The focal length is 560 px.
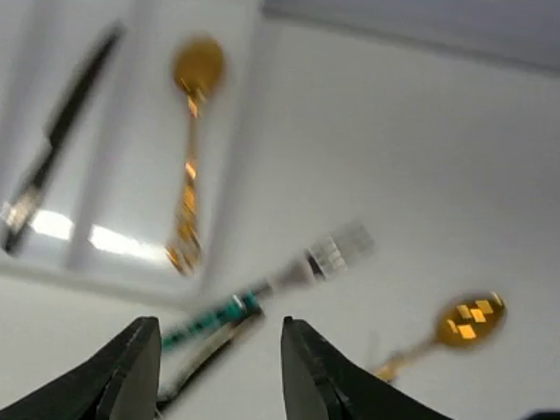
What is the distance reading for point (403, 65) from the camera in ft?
1.553

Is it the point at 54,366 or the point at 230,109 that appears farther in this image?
the point at 230,109

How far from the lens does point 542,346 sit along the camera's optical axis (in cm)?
43.0

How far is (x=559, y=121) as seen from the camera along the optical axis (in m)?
0.475

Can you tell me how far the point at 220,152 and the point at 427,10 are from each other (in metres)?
0.212

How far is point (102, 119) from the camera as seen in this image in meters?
0.432

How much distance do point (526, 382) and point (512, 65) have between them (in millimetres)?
250

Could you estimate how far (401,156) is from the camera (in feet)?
1.492

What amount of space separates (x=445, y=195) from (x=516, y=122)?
0.085m

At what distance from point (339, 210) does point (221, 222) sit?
0.298 ft

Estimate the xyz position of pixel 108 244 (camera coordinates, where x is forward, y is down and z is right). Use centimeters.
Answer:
(41.1, 2.6, -13.0)

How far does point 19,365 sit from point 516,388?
0.368m

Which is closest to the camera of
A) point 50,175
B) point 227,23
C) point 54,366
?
point 54,366

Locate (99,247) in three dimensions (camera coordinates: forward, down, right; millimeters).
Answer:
(410, 28, -136)

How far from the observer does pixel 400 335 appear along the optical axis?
1.383 ft

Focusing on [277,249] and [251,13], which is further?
[251,13]

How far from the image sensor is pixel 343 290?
42.5cm

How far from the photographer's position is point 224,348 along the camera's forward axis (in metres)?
0.405

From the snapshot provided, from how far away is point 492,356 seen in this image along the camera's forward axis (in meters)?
0.425

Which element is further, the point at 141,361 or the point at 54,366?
the point at 54,366

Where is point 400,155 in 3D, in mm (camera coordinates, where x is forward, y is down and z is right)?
(455, -42, 93)

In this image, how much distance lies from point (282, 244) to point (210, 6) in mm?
202

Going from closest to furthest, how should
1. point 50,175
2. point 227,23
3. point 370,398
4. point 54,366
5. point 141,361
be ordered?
1. point 370,398
2. point 141,361
3. point 54,366
4. point 50,175
5. point 227,23
